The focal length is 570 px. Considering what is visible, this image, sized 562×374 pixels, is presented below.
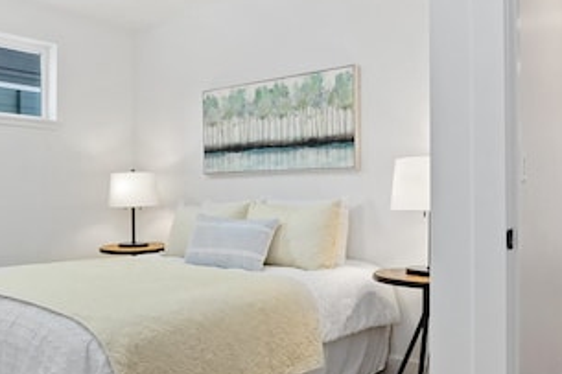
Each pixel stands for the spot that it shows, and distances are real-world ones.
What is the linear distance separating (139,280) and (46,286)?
1.37 ft

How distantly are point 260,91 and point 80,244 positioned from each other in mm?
1840

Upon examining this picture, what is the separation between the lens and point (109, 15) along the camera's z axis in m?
4.38

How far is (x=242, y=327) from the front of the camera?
7.34ft

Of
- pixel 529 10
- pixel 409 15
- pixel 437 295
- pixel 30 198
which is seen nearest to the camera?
pixel 437 295

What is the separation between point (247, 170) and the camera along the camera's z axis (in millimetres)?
4012

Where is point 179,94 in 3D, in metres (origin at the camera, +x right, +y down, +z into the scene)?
(-0.82, -0.73, 4.47)

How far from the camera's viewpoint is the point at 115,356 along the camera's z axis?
173 cm

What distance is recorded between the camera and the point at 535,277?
2473 millimetres

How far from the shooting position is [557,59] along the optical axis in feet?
9.15

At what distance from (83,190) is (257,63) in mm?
1678

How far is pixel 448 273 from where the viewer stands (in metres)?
1.83

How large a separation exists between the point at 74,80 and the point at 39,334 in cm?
291

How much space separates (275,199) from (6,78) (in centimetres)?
216

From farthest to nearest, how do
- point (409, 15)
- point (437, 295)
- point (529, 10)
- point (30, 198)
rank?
point (30, 198), point (409, 15), point (529, 10), point (437, 295)

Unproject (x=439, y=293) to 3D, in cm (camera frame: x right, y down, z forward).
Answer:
(49, 34, 185)

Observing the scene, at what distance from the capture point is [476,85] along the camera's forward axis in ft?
5.84

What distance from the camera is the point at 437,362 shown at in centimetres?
185

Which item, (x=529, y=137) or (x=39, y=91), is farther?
(x=39, y=91)

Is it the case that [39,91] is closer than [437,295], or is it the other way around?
[437,295]

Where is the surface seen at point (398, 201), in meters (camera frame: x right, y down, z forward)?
(0.59, 0.08, 3.03)

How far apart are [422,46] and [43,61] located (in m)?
2.76

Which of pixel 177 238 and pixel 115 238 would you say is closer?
pixel 177 238
